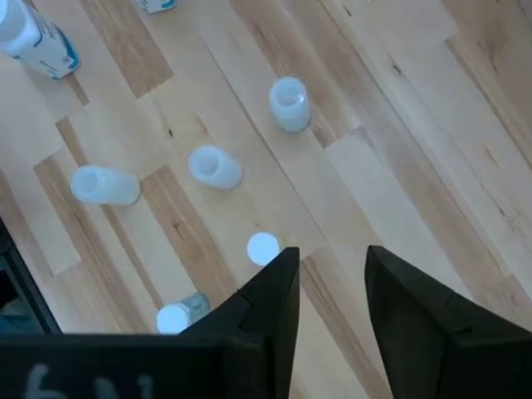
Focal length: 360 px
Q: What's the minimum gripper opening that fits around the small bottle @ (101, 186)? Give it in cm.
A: 3.3 cm.
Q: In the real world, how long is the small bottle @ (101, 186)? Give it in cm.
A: 6.1 cm.
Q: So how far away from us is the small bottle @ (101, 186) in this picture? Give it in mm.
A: 305 mm.
